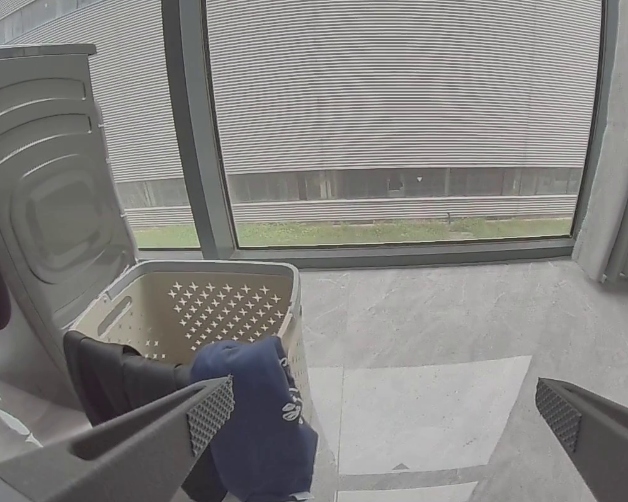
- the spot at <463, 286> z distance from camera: 105.1 centimeters
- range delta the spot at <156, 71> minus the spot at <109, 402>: 57.2 centimeters
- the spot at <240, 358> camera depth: 40.9 centimeters
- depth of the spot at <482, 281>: 105.5 centimeters
